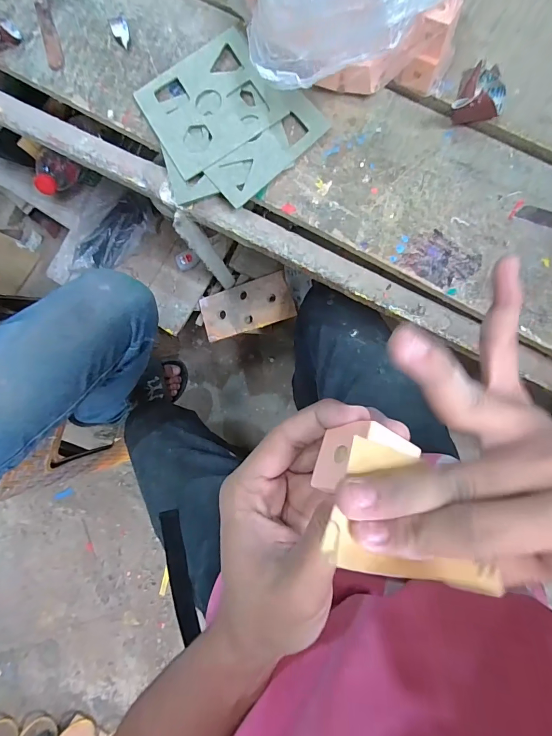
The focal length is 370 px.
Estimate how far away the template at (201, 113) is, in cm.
41.5
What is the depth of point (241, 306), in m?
0.718
